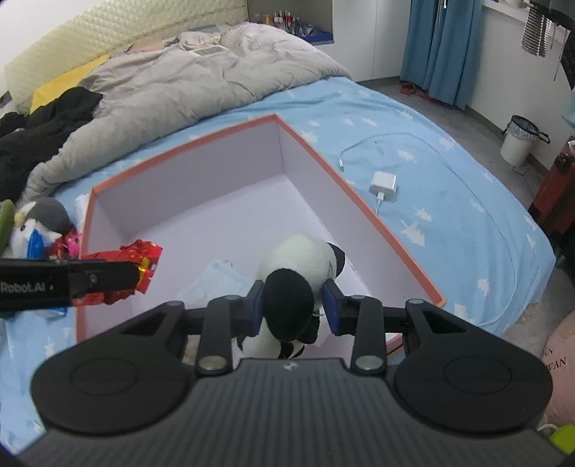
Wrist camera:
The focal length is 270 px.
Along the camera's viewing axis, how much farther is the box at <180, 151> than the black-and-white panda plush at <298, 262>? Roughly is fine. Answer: 22cm
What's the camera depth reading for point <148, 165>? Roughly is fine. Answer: 34cm
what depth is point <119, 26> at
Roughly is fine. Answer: 108cm
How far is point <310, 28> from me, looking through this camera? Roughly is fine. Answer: 145cm
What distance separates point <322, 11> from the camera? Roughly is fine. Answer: 136cm
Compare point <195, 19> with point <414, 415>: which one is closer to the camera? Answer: Point <414, 415>
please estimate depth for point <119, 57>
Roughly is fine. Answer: 75cm
